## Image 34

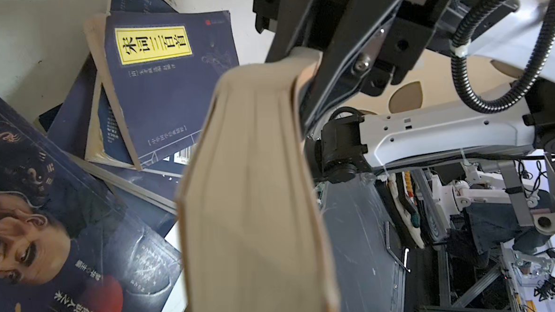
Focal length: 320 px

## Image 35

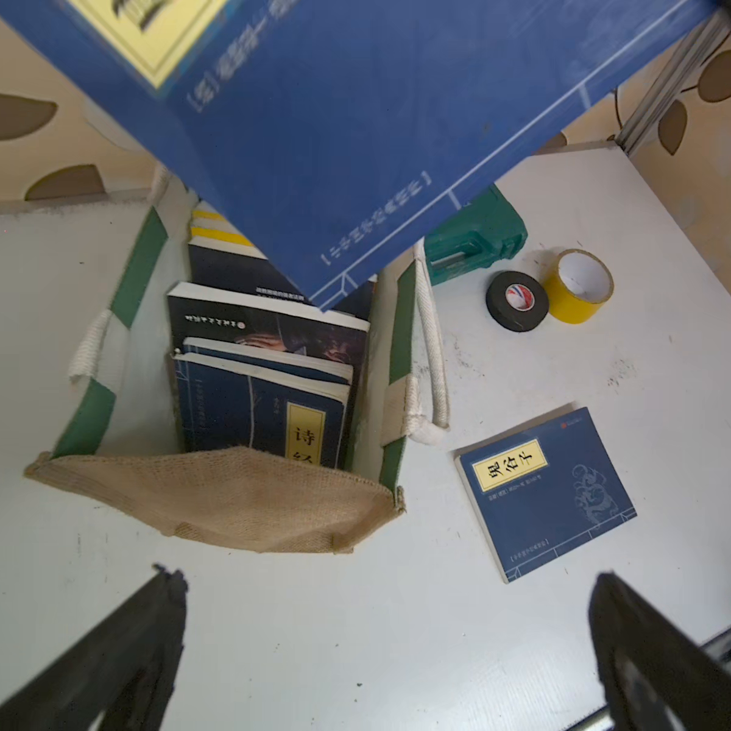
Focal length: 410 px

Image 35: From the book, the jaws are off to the left as seen in the photo.
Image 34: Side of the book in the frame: left.
